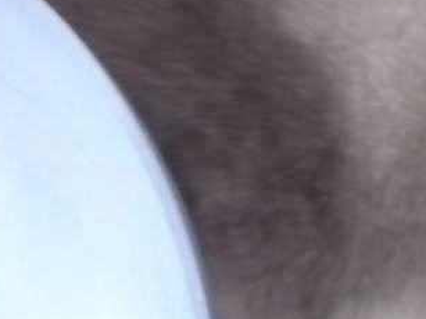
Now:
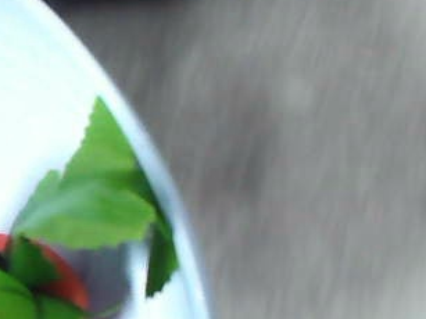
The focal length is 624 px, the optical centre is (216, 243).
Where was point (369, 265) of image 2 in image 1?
[383, 274]
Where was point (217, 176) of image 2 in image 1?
[181, 135]
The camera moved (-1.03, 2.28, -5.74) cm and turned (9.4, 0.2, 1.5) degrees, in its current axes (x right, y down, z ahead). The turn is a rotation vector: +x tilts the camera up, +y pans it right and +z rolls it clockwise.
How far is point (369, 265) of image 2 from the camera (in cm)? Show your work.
Match in image 1: (383, 274)
Lens distortion: small
With the camera's turn undone = (383, 274) rotated by (-9.4, -0.2, -1.5) degrees = (386, 374)
Disparity in y = 374 - 265 = 109 px
Pixels from centre = 374 - 243 = 131 px
Depth = (focal length × move down - pixels from centre × move ahead) / disparity = (624 × 2.28 - 131 × (-5.74)) / 109 = (1422.72 - (-751.94)) / 109 = 2174.66 / 109 = 20.0 cm
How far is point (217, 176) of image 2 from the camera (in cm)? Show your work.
Match in image 1: (181, 135)
Lens distortion: small
With the camera's turn undone = (181, 135) rotated by (-9.4, -0.2, -1.5) degrees = (178, 239)
Disparity in y = 239 - 176 = 63 px
Pixels from centre = 239 - 243 = -4 px
Depth = (focal length × move down - pixels from centre × move ahead) / disparity = (624 × 2.28 - (-4) × (-5.74)) / 63 = (1422.72 - 22.96) / 63 = 1399.76 / 63 = 22.2 cm
